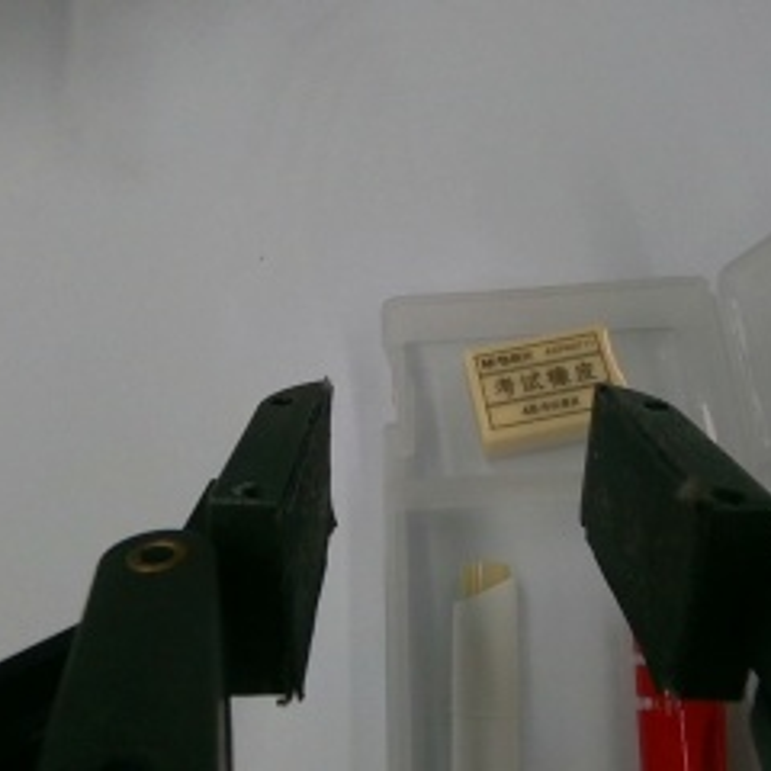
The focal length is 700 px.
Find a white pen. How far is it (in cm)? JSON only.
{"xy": [483, 611], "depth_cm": 14.3}
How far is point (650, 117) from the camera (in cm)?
19.1
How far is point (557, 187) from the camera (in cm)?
18.5
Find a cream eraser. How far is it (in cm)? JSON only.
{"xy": [534, 377], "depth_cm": 15.0}
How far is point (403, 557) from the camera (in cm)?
15.2
